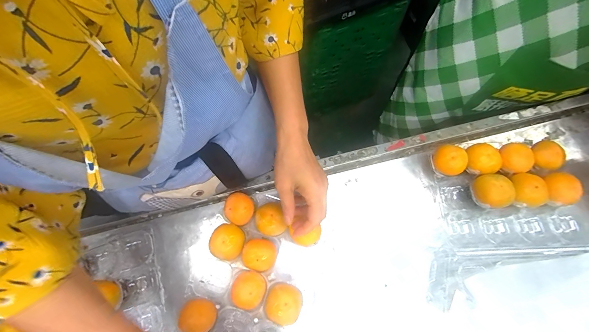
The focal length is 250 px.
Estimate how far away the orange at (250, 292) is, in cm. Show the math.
Edges: (248, 269), (248, 310)
Real size ≈ 6.0 cm
Size in pixels = 310 - 269 = 41 px
Distance = focal length × real size / size in pixels = 250 × 6.0 / 41 = 36.6 cm
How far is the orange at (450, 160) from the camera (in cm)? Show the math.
Edges: (431, 160), (468, 160)
Real size ≈ 6.1 cm
Size in pixels = 468 - 431 = 37 px
Distance = focal length × real size / size in pixels = 250 × 6.1 / 37 = 41.2 cm
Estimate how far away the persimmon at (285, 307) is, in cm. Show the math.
Edges: (283, 282), (283, 326)
Real size ≈ 6.2 cm
Size in pixels = 326 - 282 = 44 px
Distance = focal length × real size / size in pixels = 250 × 6.2 / 44 = 35.2 cm
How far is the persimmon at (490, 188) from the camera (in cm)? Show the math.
Edges: (471, 191), (515, 191)
Real size ≈ 7.0 cm
Size in pixels = 515 - 471 = 44 px
Distance = focal length × real size / size in pixels = 250 × 7.0 / 44 = 39.8 cm
